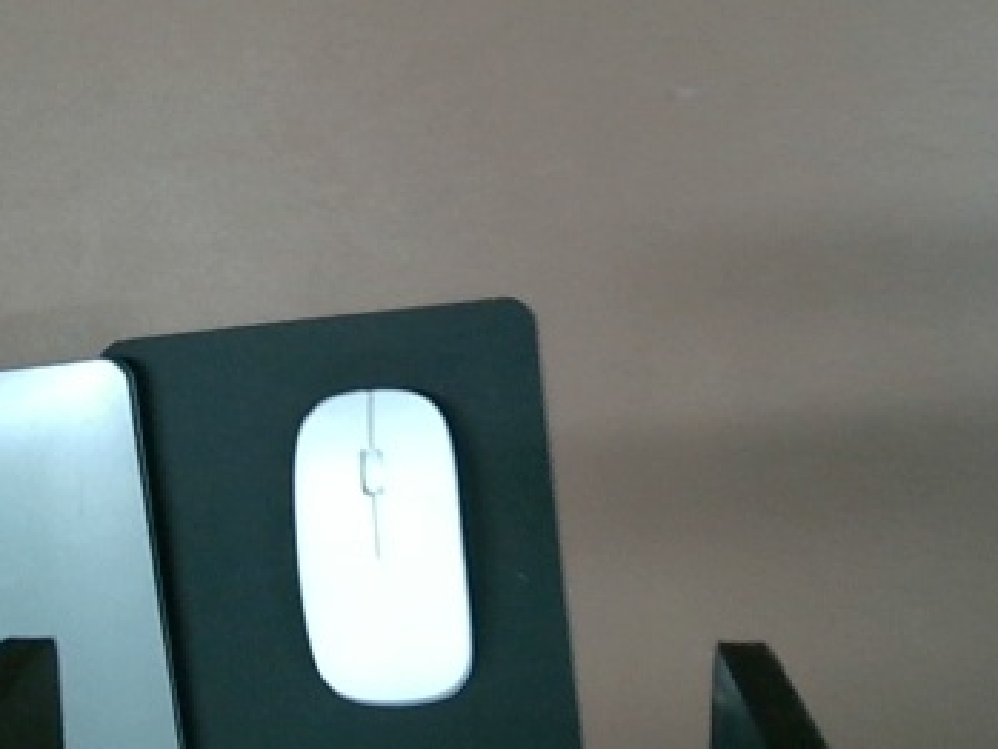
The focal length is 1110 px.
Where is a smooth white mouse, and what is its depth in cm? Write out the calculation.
Position in the image: (378, 533)
Edges: (366, 390), (394, 703)
Apparent size = √((394 − 366)² + (703 − 390)²) = 314 px
Actual size ≈ 11.4 cm
Depth = focal length × actual size ÷ apparent size = 1110 × 11.4 ÷ 314 = 40.3 cm
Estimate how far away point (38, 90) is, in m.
0.41
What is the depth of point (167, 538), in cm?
40.8
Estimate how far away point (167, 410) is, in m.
0.41
